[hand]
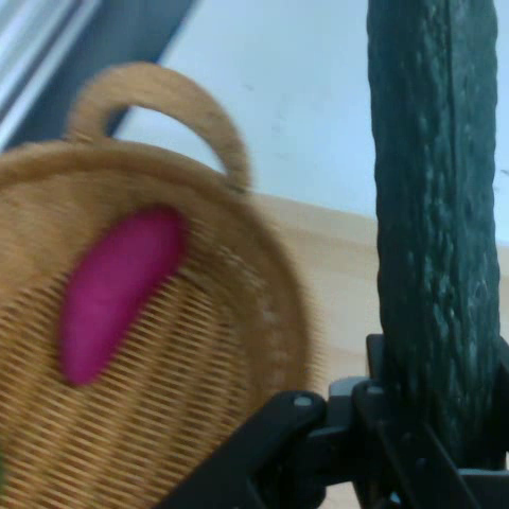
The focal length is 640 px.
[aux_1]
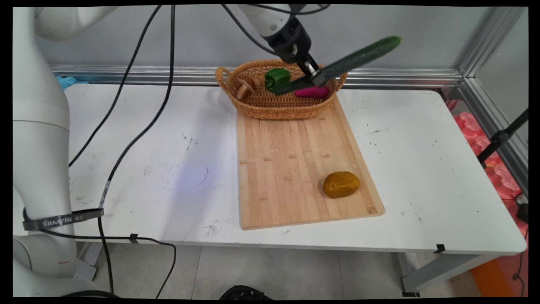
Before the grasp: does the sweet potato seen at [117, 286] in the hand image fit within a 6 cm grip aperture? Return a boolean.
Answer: true
